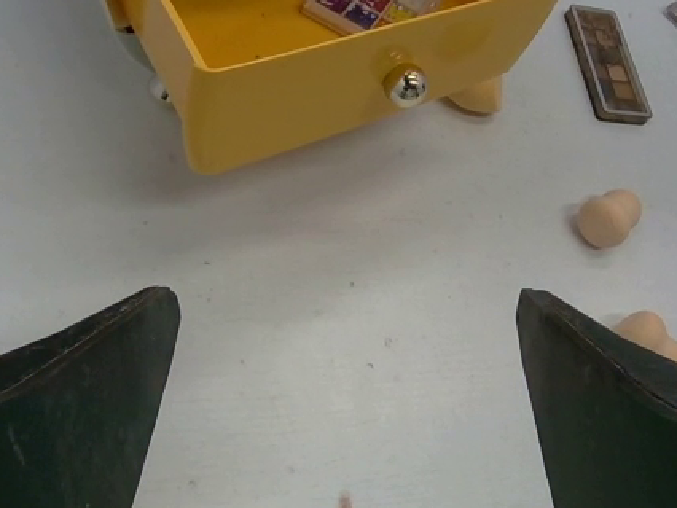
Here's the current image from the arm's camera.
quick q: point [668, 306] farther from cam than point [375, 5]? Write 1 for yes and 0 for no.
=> 1
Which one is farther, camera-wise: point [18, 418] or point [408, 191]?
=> point [408, 191]
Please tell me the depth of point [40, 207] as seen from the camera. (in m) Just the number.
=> 0.395
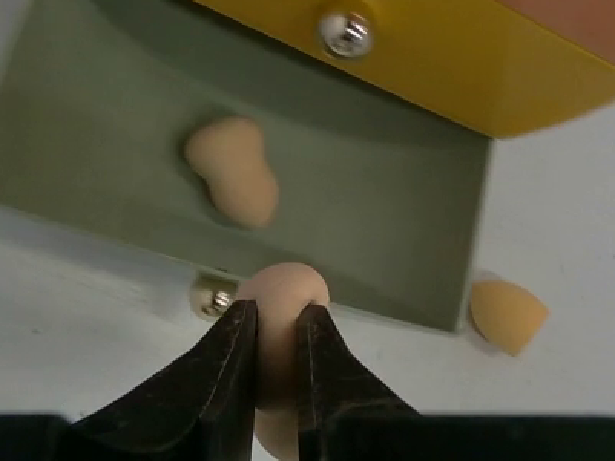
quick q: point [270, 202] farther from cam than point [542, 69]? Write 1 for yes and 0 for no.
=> 1
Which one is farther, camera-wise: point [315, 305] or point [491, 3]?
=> point [491, 3]
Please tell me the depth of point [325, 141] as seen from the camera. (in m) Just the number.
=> 0.334
